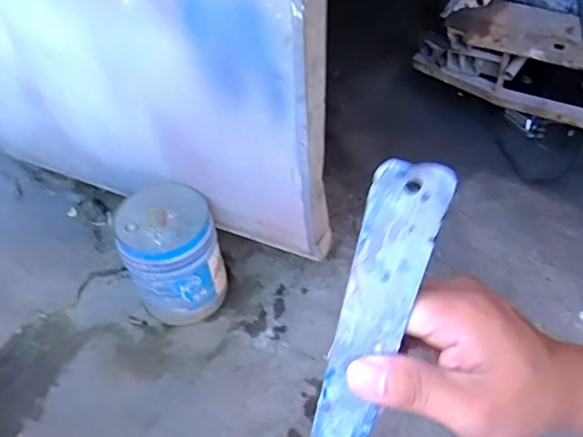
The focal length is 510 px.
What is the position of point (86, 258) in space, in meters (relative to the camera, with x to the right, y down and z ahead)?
(-0.699, 0.136, 1.804)

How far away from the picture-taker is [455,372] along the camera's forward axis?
23.2cm

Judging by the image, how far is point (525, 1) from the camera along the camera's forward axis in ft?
5.182

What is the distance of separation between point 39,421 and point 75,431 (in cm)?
10.8

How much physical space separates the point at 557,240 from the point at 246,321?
1.100 meters

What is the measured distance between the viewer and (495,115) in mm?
2060

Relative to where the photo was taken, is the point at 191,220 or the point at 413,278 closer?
the point at 413,278

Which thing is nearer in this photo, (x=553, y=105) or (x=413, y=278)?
(x=413, y=278)

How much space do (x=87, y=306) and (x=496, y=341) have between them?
1.650m

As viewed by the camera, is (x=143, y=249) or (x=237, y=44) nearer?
(x=237, y=44)

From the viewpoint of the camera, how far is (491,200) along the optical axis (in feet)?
6.298

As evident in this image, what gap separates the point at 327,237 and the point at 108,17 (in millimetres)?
779

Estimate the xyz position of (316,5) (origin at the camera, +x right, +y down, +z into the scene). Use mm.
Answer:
(46, -388, 936)

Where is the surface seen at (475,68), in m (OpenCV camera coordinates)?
(0.695, -0.568, 1.905)

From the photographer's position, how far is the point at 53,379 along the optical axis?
1503mm

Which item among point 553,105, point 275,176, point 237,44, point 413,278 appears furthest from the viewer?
point 553,105

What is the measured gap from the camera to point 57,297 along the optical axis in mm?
1682

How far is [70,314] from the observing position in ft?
5.422

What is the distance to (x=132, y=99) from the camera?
1349 mm

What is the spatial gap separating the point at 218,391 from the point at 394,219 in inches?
52.90

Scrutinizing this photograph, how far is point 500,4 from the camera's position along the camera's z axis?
1.612 metres

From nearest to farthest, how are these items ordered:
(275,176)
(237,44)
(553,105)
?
(237,44) → (275,176) → (553,105)

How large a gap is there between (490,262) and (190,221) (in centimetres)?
100.2
